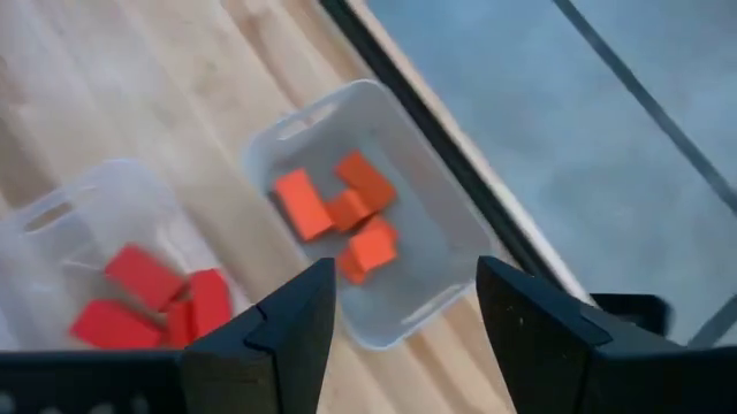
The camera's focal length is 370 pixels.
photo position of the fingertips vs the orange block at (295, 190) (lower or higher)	lower
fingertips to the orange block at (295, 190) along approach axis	23 cm
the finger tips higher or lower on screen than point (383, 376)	higher
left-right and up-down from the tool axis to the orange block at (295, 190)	8 cm to the left and 5 cm down
